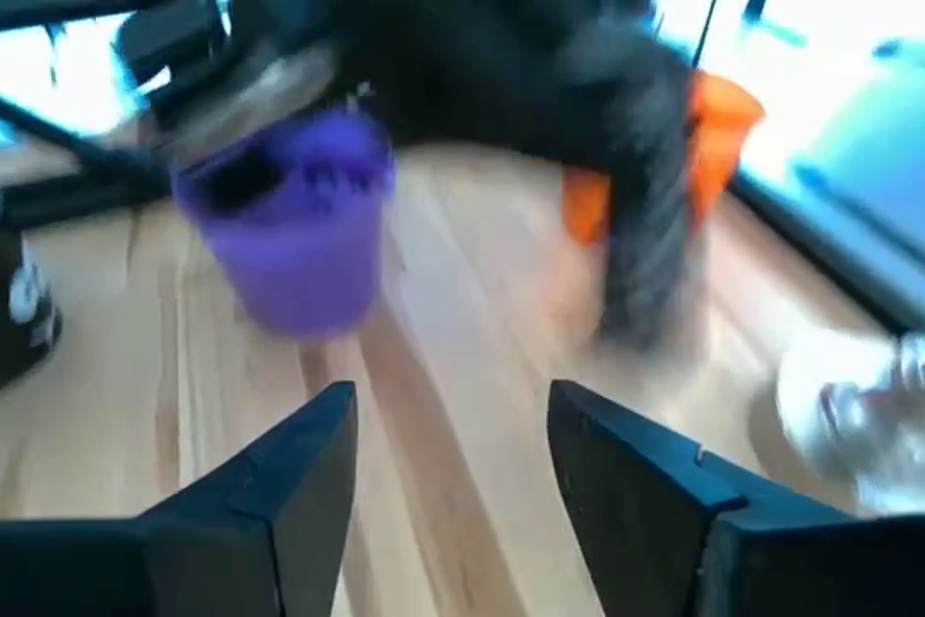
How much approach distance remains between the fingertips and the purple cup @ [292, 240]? Around 23.6 cm
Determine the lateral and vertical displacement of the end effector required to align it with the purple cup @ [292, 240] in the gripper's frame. 8.2 cm left, 2.5 cm down
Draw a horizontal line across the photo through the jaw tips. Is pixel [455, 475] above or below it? Below
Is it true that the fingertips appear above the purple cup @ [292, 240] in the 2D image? No
